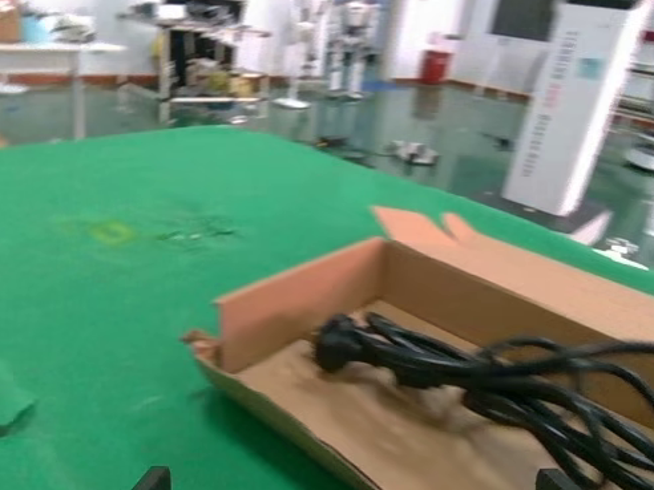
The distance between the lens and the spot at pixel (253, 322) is 0.324 m.
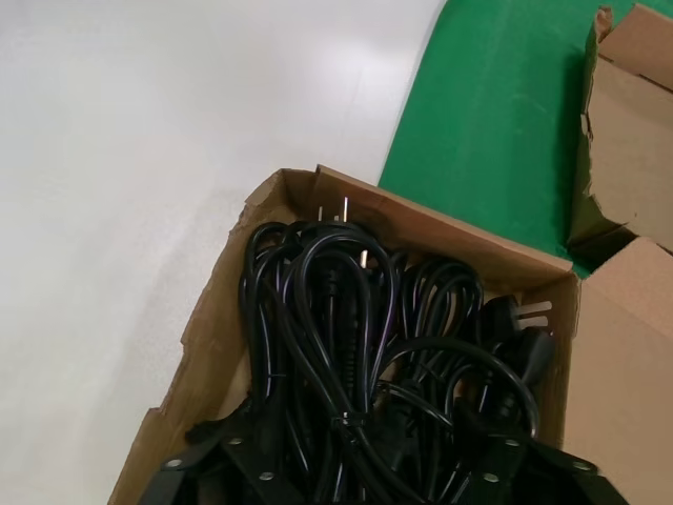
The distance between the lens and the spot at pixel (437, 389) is 0.251 m.
